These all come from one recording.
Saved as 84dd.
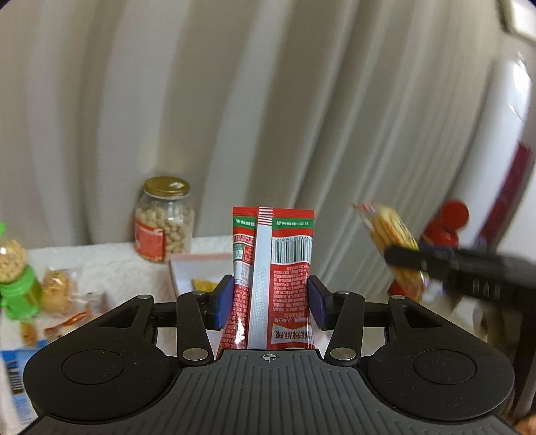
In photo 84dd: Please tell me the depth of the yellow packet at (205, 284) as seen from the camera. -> 42.2cm.
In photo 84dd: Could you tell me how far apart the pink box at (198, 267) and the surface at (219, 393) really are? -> 39.3cm.
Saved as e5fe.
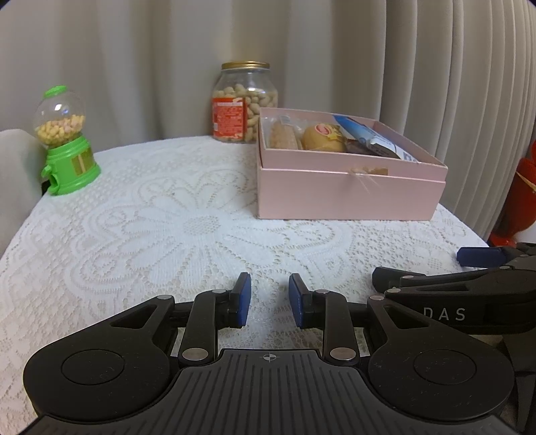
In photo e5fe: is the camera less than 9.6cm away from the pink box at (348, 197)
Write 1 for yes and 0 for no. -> 0
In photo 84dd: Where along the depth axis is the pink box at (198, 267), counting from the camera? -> 42.3cm.
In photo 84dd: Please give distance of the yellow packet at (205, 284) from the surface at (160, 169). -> 23.6cm.
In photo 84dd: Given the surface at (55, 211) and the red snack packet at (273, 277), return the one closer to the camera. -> The red snack packet at (273, 277).
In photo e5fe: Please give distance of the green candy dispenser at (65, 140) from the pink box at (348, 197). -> 35.2cm.
